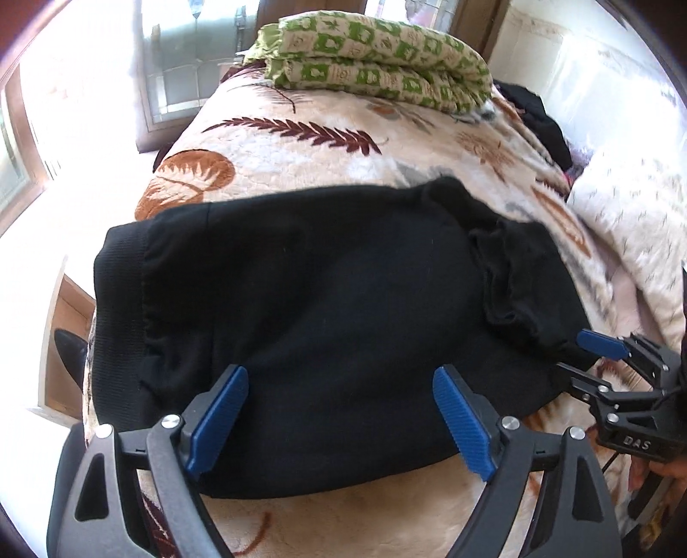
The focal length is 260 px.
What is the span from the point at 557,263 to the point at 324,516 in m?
0.323

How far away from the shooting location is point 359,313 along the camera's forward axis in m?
0.145

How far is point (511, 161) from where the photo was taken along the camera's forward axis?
37.0 centimetres

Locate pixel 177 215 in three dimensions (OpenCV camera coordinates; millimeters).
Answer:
(-88, -43, 119)

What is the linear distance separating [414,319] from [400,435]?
65 millimetres

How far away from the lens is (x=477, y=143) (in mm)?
368

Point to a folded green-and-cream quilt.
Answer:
(378, 56)

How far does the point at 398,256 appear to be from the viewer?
174mm

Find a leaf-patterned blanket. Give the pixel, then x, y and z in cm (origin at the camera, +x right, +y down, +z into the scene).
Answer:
(300, 141), at (-4.2, -16.7, 25.2)

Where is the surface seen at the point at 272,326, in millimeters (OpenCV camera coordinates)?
(-33, 15, 129)

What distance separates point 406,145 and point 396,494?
356mm

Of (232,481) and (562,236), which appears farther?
(562,236)

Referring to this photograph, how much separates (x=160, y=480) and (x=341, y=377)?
9.3cm

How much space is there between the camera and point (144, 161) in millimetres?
876

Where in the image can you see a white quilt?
[635, 214]

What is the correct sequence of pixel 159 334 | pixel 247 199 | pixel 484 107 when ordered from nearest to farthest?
pixel 159 334
pixel 247 199
pixel 484 107

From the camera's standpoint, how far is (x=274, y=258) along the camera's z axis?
13.8 cm

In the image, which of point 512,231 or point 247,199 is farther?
point 512,231

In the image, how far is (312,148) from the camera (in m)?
0.247

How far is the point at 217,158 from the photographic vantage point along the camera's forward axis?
0.221m
